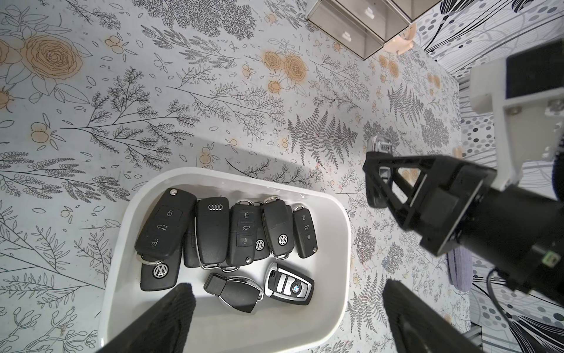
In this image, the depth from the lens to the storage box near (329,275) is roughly 28.6 cm.
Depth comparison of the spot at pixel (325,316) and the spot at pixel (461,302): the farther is the spot at pixel (461,302).
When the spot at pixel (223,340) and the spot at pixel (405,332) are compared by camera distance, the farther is the spot at pixel (223,340).
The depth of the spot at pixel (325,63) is 36.3 cm.
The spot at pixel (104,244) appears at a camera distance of 19.4 cm.
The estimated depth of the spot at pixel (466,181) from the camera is 13.3 cm.
